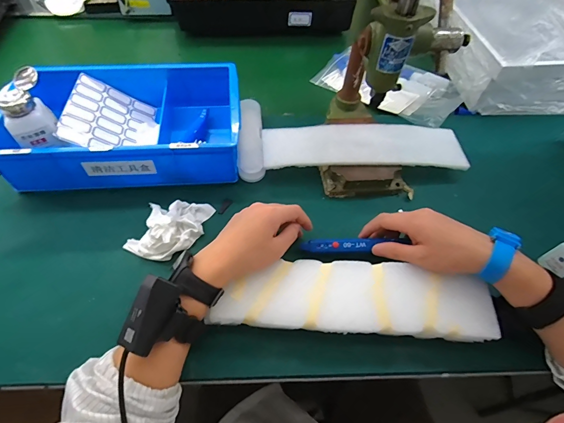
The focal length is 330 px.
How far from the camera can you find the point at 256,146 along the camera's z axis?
542 mm

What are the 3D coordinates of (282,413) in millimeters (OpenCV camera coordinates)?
(0, 330, 541)

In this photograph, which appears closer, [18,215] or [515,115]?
[18,215]

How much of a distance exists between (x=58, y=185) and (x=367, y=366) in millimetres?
494

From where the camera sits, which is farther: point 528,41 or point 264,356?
point 528,41

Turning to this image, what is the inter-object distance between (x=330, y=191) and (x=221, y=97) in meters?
0.26

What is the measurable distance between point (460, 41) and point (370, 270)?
0.987 feet

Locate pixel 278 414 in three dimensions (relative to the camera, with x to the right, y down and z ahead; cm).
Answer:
(-0.7, 33.0, 53.7)

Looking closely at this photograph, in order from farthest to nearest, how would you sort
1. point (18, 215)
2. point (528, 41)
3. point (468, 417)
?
point (468, 417), point (528, 41), point (18, 215)

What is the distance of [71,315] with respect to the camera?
40.7 cm

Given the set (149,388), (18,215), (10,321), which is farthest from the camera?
(18,215)

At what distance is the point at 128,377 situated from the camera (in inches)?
12.15

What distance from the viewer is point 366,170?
509 millimetres

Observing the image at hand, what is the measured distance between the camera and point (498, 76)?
56.1 centimetres

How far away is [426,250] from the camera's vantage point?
39.6cm

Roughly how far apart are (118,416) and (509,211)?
1.910 feet

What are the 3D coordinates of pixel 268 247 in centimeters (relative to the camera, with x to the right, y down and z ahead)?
(-1.6, 4.4, 39.8)

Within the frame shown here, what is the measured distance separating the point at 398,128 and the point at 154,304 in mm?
451

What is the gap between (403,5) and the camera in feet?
1.18

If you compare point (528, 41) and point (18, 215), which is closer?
point (18, 215)

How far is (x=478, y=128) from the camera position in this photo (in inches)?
23.62

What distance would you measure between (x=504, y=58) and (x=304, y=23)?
0.40m

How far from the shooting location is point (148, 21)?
2.557 ft
